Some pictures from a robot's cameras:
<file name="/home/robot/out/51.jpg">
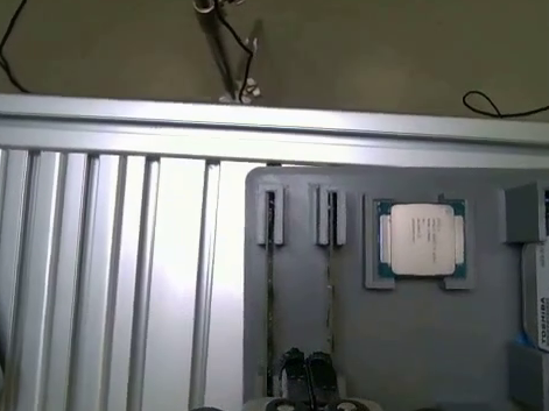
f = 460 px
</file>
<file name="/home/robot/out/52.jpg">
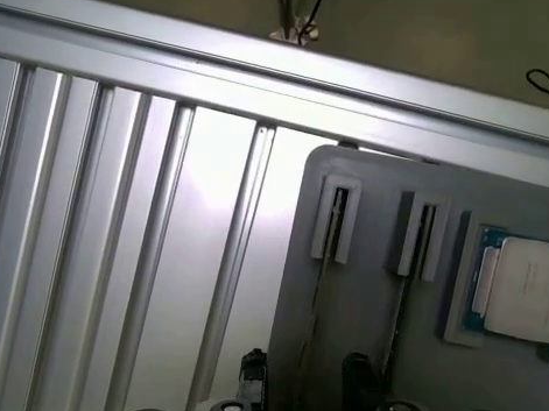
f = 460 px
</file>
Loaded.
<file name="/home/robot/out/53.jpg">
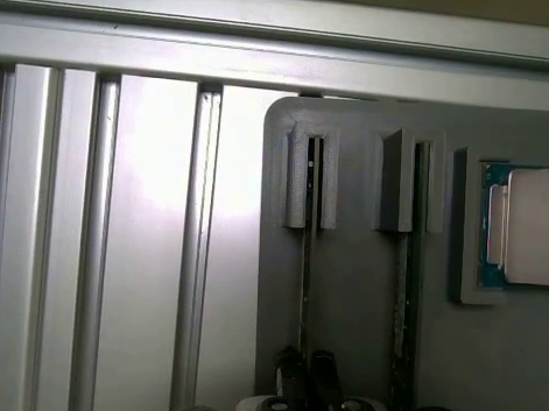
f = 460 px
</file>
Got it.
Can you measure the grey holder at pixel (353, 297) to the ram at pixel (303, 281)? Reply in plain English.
About 0.8 inches, straight-line.
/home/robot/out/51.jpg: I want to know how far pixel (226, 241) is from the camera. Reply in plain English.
The depth is 11.4 inches.
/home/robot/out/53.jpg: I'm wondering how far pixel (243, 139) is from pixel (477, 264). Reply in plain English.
Straight line: 3.9 inches.
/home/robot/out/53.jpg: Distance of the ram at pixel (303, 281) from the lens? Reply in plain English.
Estimated at 6.6 inches.
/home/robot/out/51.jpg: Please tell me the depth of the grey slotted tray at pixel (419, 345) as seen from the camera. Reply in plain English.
Close to 10.7 inches.
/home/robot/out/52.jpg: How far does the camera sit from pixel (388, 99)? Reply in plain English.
It's about 8.4 inches away.
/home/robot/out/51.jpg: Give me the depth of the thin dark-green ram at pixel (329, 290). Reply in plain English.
I'd say 10.9 inches.
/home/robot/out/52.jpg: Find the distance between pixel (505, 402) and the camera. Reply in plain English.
8.0 inches.
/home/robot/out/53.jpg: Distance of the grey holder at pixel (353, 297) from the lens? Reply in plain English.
Its depth is about 6.8 inches.
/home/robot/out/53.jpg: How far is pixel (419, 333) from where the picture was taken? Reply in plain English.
I'd say 6.4 inches.
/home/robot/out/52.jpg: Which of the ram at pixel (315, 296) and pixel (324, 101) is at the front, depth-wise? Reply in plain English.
The ram at pixel (315, 296) is nearer.
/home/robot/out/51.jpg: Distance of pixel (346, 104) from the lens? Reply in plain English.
Its depth is about 46.0 inches.
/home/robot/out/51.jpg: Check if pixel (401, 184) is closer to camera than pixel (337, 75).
Yes.
